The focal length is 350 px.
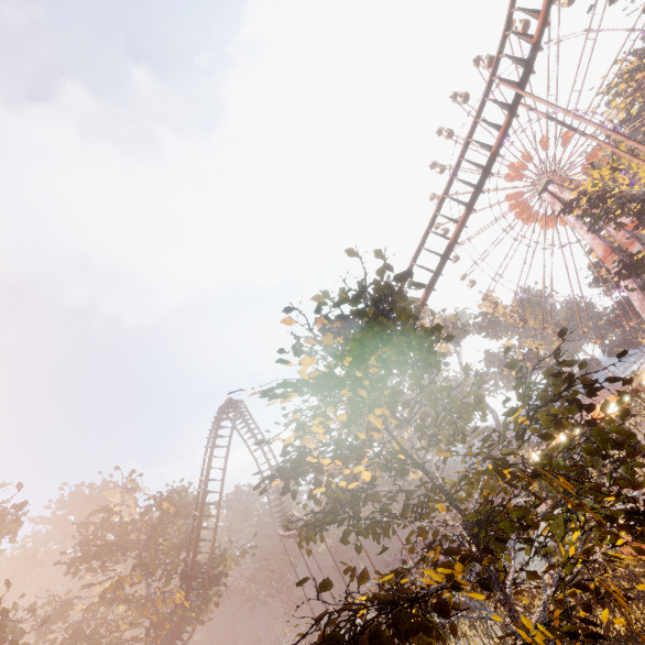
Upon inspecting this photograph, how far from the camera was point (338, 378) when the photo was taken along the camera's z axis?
194 inches

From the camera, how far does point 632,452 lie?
328cm

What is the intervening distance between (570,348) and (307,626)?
73.5 metres

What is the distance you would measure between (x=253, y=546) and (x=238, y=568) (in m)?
55.9

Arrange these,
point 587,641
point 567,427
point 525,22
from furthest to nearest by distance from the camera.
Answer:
1. point 525,22
2. point 567,427
3. point 587,641

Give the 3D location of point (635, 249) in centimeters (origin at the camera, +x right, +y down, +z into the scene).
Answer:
(3937, -924, 4418)

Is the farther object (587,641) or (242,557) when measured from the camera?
(242,557)

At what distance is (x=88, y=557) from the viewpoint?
94.3 feet

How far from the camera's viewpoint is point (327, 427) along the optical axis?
519cm

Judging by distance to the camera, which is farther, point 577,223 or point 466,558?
point 577,223

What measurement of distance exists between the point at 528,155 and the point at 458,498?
181 ft

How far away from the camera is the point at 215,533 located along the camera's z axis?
96.4 feet

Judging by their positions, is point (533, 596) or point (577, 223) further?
point (577, 223)

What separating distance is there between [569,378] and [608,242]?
5025cm

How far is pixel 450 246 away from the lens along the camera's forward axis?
694 inches

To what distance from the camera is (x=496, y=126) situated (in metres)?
15.9

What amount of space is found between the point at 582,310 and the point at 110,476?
106m

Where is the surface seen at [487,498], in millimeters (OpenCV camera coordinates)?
(2825, 3012, 6164)

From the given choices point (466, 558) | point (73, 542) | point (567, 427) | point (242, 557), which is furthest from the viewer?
point (73, 542)

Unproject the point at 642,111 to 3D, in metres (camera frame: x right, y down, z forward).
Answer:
(54.92, -36.25, 59.60)

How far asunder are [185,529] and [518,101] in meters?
40.5

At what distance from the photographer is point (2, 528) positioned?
60.0 feet

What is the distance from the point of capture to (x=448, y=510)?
6730 mm
